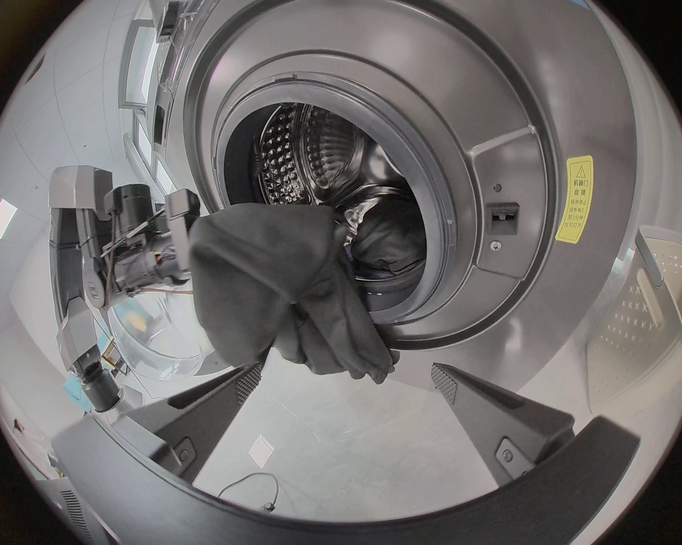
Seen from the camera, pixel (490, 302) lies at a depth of 14 cm.
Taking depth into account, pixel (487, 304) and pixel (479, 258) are 5 cm apart.
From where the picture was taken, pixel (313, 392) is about 54 cm away.
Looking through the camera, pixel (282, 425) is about 47 cm away.
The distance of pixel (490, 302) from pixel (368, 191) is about 38 cm.
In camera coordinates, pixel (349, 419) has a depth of 43 cm.
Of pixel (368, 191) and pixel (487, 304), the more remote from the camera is pixel (368, 191).
